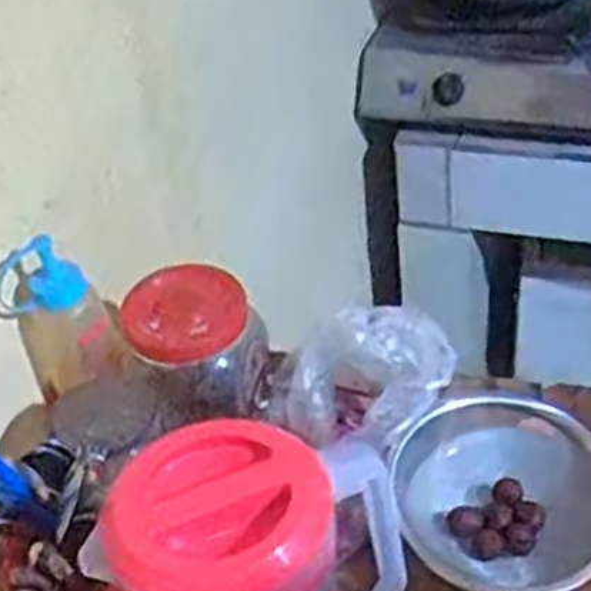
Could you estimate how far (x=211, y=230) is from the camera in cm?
236.5

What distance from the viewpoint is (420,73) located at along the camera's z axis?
1557 millimetres

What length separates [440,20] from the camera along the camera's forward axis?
159.0cm

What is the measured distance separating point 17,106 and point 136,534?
0.43 meters

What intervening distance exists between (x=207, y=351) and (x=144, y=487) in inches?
10.30

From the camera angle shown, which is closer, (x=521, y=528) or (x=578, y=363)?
(x=521, y=528)

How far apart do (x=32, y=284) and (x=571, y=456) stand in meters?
0.45

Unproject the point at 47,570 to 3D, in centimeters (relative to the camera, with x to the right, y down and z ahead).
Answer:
(-17.2, 19.2, 66.6)

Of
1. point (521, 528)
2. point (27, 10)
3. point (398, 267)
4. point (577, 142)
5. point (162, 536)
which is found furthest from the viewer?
point (398, 267)

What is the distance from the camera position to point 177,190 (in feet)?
3.67

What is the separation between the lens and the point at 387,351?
75.3 centimetres

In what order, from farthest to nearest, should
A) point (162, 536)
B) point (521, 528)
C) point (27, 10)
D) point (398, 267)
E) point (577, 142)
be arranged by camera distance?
1. point (398, 267)
2. point (577, 142)
3. point (27, 10)
4. point (521, 528)
5. point (162, 536)

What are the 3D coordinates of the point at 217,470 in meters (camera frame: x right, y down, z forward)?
(-0.044, 0.100, 0.547)

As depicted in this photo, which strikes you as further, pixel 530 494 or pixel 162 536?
pixel 530 494

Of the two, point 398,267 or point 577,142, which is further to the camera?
point 398,267

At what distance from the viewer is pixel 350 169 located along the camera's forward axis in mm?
2328

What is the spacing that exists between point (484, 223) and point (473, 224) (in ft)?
0.07

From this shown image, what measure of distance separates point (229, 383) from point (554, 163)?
33.76 inches

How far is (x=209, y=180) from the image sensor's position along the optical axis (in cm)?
230.6

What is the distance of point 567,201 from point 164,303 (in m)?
0.94

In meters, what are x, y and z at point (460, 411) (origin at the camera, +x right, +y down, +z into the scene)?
(0.133, 0.094, 0.768)

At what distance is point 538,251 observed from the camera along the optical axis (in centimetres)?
168.6

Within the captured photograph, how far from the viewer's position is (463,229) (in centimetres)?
168.0
